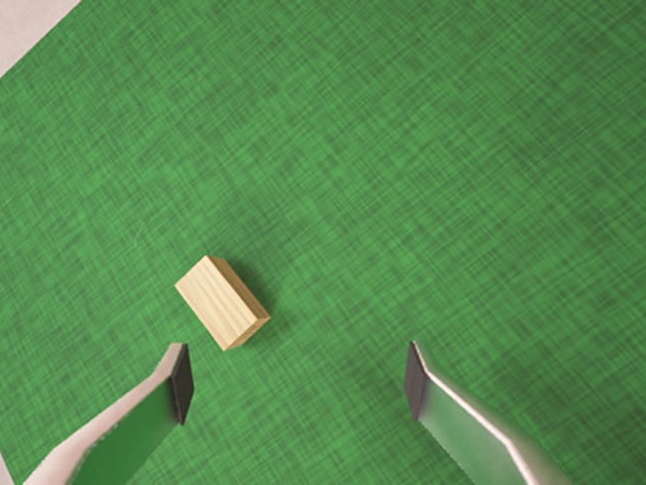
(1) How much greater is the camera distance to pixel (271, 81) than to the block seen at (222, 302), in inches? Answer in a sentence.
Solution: It's 1.3 inches farther away.
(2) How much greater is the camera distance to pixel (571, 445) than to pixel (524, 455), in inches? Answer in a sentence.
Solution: It's 3.3 inches farther away.
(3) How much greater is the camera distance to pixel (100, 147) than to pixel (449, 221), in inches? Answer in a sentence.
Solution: It's 2.0 inches farther away.
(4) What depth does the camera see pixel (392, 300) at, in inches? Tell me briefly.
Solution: About 8.4 inches.
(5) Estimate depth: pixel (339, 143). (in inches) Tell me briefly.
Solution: Roughly 9.0 inches from the viewpoint.
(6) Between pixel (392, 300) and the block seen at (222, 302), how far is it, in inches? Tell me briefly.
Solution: Best guess: 3.5 inches.
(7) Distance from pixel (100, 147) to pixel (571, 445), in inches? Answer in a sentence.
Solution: They're about 12.4 inches apart.
